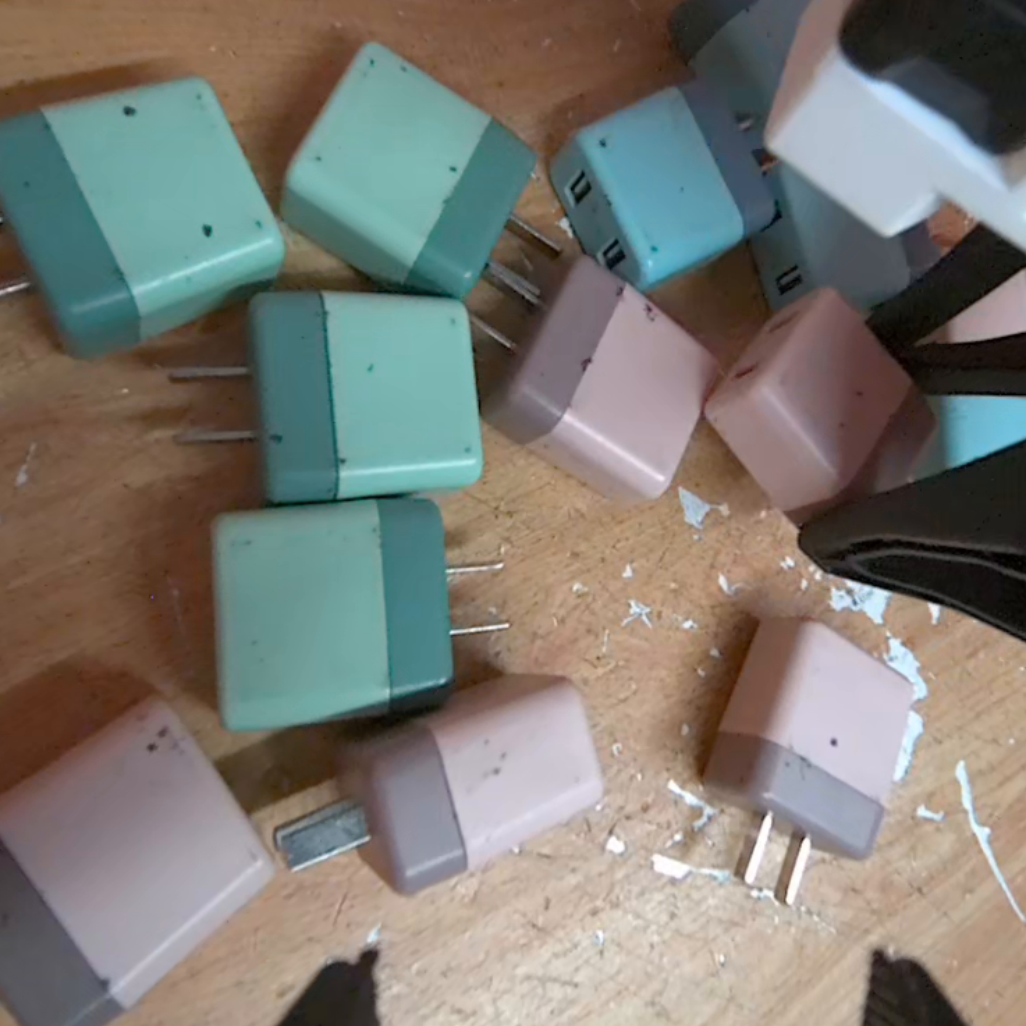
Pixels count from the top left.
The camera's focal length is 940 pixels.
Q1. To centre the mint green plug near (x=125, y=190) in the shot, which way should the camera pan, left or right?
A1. left

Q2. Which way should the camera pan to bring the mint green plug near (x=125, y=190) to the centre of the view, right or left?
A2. left

